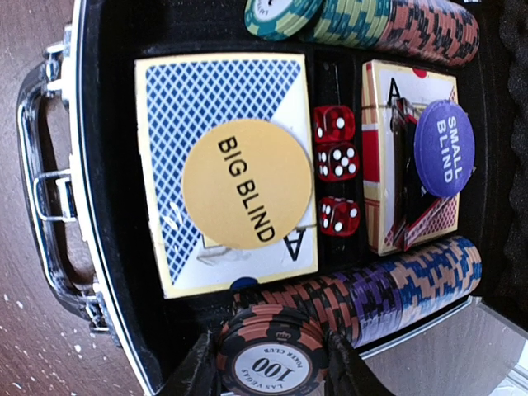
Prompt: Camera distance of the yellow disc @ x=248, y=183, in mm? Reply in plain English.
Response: From the viewpoint of this photo, the yellow disc @ x=248, y=183 is 97 mm away.

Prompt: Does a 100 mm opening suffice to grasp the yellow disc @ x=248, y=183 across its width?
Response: yes

